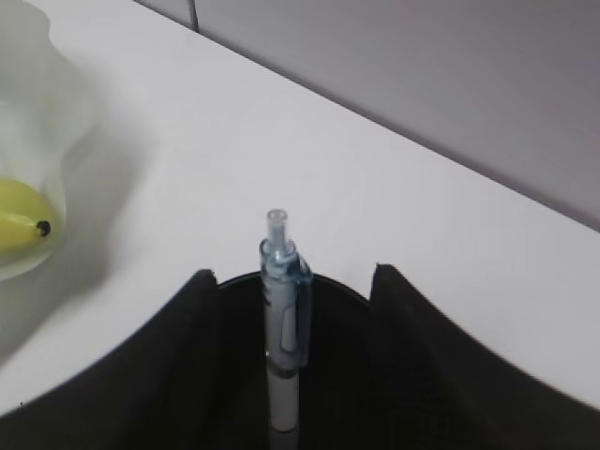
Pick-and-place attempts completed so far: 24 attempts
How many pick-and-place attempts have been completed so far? So far, 24 attempts have been completed.
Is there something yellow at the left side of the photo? Yes, there is something yellow at the left side.
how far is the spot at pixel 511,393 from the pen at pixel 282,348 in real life Straight line: 8.4 cm.
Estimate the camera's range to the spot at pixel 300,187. It's about 25.8 cm away.
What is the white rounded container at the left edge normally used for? It is normally used for holding things such as food.
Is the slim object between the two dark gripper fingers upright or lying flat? It is upright.
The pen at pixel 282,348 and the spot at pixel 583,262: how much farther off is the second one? It's 10.7 cm farther away.
